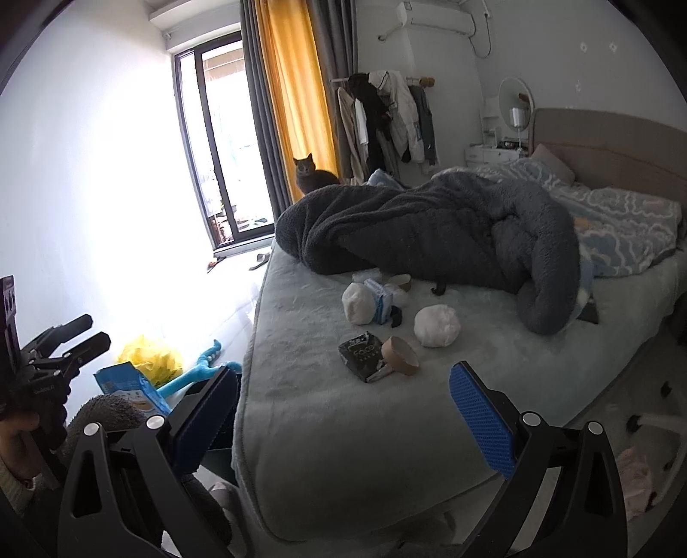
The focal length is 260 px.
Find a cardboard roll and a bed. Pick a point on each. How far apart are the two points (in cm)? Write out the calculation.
Cardboard roll: pixel (401, 356), depth ≈ 31.1 cm
Bed: pixel (344, 429), depth ≈ 26.8 cm
Difference across the image ≈ 10.3 cm
Depth difference = 31.1 − 26.8 = 4.3 cm
Straight-line distance = √(difference across the image² + depth difference²) = √(10.3² + 4.3²) = 11.2 cm
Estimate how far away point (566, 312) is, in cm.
25.5
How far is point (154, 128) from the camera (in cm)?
136.6
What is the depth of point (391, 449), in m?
0.240
